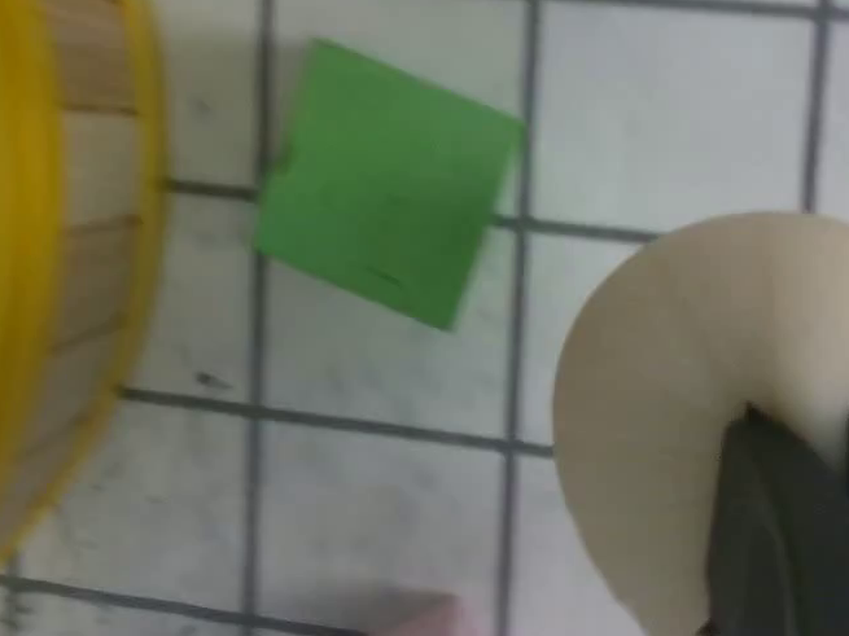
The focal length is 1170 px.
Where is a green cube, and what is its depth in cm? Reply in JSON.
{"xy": [388, 175], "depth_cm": 18.1}
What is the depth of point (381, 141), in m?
0.181
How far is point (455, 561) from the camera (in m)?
0.221
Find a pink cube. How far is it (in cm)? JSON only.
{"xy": [428, 632], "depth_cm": 21.1}
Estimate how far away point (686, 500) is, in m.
0.115
